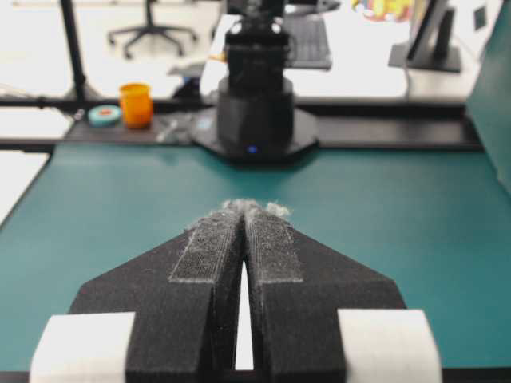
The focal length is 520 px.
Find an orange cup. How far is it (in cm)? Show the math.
Location: (136, 99)
Edge pixels: (120, 106), (152, 105)
Apparent span = √((152 - 120)² + (106 - 105)²) = 32 px
Actual span ≈ 5.8 cm
Distance from the camera = focal length · actual span / apparent span = 520 · 5.8 / 32 = 94.2 cm
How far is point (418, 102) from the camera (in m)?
1.075
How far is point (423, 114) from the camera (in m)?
1.055
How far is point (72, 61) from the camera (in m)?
1.079
